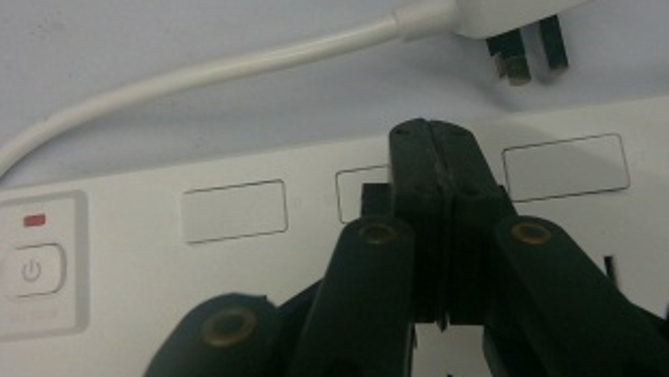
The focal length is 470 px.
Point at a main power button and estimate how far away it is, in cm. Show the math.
Location: (33, 263)
Endpoints: (33, 246), (33, 294)
Size in pixels = 294 - 246 = 48 px
True size ≈ 1.3 cm
Distance = focal length · true size / size in pixels = 470 · 1.3 / 48 = 12.7 cm
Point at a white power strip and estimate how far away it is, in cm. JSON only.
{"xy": [119, 246], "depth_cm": 13.0}
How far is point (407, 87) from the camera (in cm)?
15.1
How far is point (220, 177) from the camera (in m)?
0.13
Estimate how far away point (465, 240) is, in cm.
7.4
